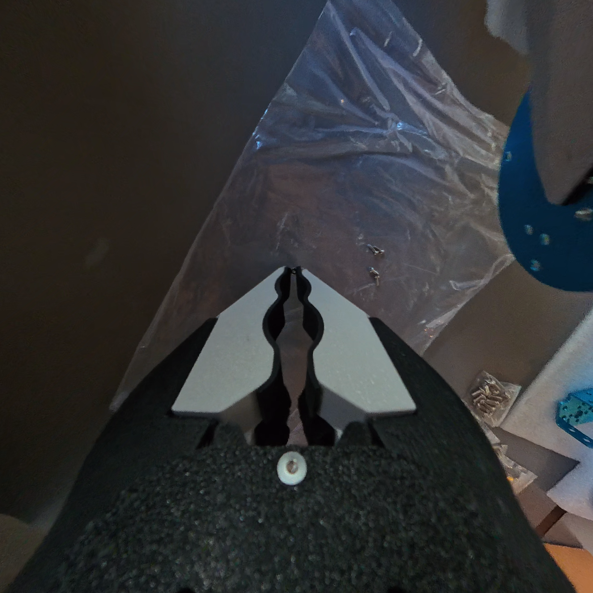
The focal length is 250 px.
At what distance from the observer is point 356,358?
79mm

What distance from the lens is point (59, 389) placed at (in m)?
0.170

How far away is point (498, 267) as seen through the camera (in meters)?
0.177

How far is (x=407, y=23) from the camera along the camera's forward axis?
0.132m

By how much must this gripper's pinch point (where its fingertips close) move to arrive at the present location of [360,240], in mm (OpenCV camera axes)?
(43, -22, 10)

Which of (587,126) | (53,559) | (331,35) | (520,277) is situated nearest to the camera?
(53,559)

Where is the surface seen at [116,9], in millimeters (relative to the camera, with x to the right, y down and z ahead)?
(-86, -137, 119)

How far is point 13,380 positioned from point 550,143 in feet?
0.960

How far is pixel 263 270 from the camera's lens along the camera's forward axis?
162 mm

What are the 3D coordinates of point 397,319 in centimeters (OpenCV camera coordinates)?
(7.4, 1.7, 18.1)

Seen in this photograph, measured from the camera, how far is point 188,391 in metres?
0.069

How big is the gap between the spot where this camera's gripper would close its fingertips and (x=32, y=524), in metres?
0.292

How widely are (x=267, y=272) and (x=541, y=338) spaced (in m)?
0.223

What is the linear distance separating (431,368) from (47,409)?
24.2cm

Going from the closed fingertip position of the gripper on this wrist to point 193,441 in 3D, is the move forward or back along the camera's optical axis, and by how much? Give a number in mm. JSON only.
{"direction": "back", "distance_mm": 95}

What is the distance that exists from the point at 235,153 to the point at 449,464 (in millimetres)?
162

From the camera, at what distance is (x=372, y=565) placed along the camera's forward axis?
0.038 metres

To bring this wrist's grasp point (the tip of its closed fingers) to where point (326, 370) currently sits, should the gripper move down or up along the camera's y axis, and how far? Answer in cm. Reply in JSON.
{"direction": "down", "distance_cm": 3.7}

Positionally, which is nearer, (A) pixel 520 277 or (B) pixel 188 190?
(B) pixel 188 190

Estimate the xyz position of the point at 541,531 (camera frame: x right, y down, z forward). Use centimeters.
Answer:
(26.9, 25.8, 27.3)

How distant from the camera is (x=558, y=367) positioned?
20.3 centimetres

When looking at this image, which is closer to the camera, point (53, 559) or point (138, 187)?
point (53, 559)

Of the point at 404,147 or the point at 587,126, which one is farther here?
the point at 404,147

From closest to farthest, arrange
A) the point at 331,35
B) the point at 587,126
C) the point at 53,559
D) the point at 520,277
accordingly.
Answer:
the point at 53,559 → the point at 587,126 → the point at 331,35 → the point at 520,277

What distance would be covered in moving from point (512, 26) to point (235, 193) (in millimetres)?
125

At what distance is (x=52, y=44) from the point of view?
0.120 meters

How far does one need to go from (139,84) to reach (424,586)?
0.203 metres
